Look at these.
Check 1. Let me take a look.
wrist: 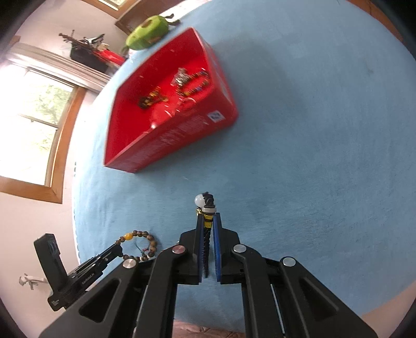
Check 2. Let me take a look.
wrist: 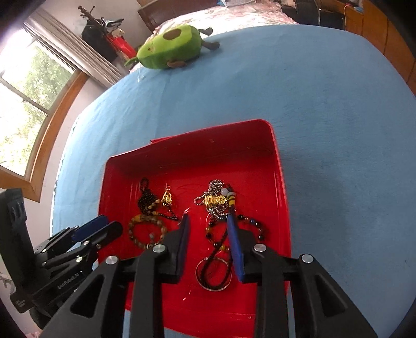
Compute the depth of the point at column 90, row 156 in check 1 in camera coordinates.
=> 513mm
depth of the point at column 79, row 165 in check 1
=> 603mm
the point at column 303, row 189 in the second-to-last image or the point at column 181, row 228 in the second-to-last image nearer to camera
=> The point at column 303, row 189 in the second-to-last image
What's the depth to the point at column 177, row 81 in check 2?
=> 321mm
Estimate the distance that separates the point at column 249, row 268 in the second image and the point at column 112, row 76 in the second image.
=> 2176mm
